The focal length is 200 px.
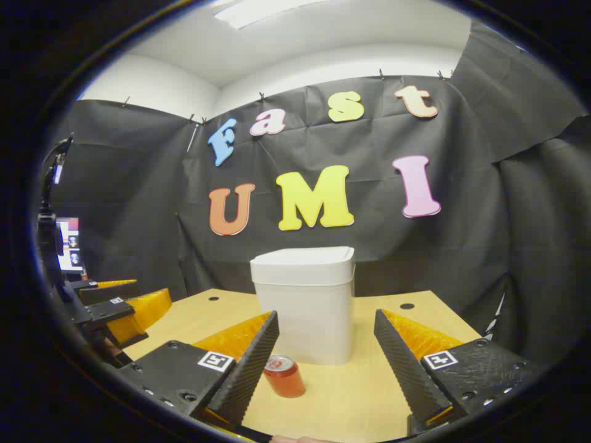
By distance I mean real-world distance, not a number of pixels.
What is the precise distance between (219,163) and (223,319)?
3.182 ft

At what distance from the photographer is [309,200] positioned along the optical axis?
0.889 m

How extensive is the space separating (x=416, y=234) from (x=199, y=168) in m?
1.298

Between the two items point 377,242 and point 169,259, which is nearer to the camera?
point 377,242

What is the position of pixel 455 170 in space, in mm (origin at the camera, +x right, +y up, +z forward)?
(666, 265, 609)

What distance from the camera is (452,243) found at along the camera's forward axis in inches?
24.32

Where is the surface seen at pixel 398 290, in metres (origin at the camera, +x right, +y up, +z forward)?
(0.434, -0.340, 0.721)

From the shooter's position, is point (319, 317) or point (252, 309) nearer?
point (319, 317)

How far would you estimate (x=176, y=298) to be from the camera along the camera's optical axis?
1.020 meters

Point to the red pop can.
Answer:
(284, 376)

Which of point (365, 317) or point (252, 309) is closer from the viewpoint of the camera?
point (365, 317)

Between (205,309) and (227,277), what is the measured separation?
0.327m

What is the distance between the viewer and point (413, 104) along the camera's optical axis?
0.684m

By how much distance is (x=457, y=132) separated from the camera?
0.582m

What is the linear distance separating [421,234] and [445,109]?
73.8 cm

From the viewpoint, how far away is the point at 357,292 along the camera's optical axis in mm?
786

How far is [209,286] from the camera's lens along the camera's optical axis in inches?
42.78

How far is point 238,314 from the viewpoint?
67.0 cm
